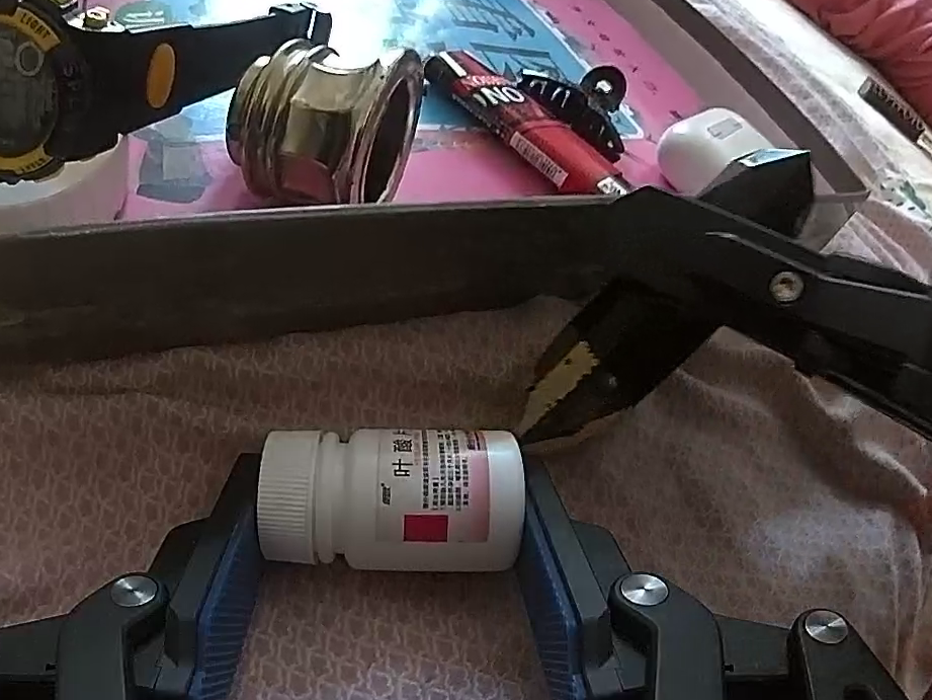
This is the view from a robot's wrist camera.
If the black-and-yellow digital watch were knocked straight sideways toward the farther of the photo's left and right edges, which edge would it head for, left or right?
right
Starting a slow upward pan at the bottom of the picture, which would a viewer see before the other: the white pill bottle @ (386, 498) or the black-and-yellow digital watch?
the white pill bottle
Hooking the black-and-yellow digital watch and towing it rightward across the picture would take it which way, away from the centre or toward the centre?
toward the centre
Using the usual image convention with the origin at the top-left corner, which has a smaller row index: the black-and-yellow digital watch or the white pill bottle @ (386, 498)?
the black-and-yellow digital watch
Which half of the photo, right or left, would you crop off to keep the part of the shallow grey box @ (115, 288)?
right
Is the shallow grey box @ (115, 288) neither left of the centre nor in the exact middle of the photo?
no
